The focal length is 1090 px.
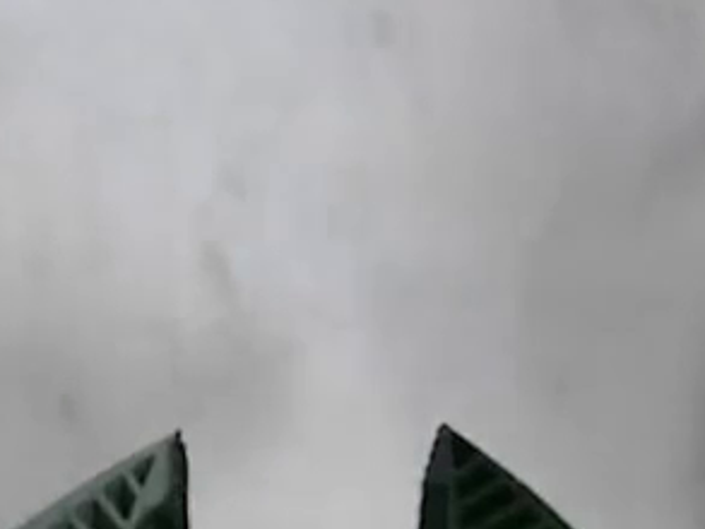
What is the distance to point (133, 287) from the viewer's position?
144 millimetres

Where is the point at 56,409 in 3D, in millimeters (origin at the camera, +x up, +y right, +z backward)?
(-20, -40, -145)

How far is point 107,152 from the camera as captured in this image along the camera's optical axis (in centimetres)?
14.4

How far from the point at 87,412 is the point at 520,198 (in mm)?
64

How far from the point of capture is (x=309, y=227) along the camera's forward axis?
14.4 centimetres

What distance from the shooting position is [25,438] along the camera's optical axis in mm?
145

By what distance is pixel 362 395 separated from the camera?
0.473 feet

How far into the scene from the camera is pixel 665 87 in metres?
0.14

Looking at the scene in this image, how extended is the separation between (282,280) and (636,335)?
0.148 feet

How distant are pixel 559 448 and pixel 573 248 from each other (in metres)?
0.03

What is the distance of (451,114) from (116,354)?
5.4 centimetres

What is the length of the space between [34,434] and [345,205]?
52 mm

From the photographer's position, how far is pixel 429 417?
144 millimetres

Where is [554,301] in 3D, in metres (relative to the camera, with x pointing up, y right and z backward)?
(-0.005, 0.026, -0.144)

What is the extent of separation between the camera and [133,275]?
0.14 m

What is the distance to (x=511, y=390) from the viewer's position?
144 mm

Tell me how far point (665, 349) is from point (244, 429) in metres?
0.06

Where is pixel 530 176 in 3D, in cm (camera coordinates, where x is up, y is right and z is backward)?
(1.1, 2.2, -14.3)
